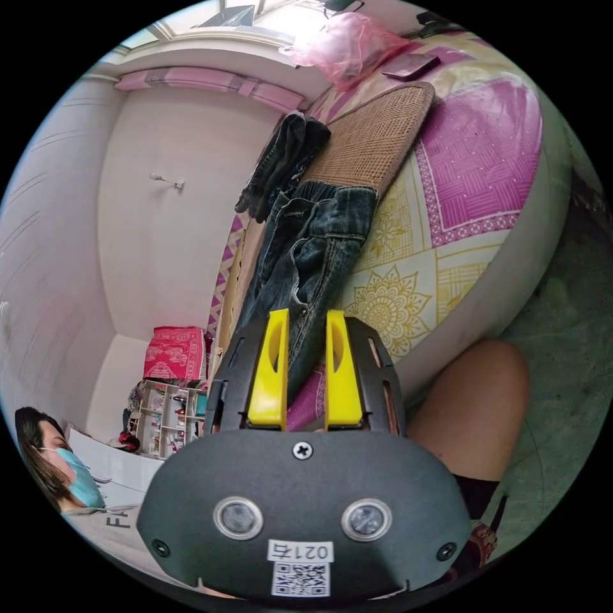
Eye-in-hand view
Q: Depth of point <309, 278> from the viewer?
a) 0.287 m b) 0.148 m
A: a) 0.287 m
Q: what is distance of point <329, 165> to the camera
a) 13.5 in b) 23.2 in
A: a) 13.5 in
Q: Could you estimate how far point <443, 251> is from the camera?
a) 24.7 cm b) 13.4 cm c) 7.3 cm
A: b) 13.4 cm
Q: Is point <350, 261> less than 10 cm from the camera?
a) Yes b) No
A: b) No
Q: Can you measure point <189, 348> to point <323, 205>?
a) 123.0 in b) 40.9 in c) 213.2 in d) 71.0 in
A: a) 123.0 in
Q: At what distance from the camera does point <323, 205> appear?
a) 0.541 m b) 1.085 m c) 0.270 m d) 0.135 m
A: c) 0.270 m
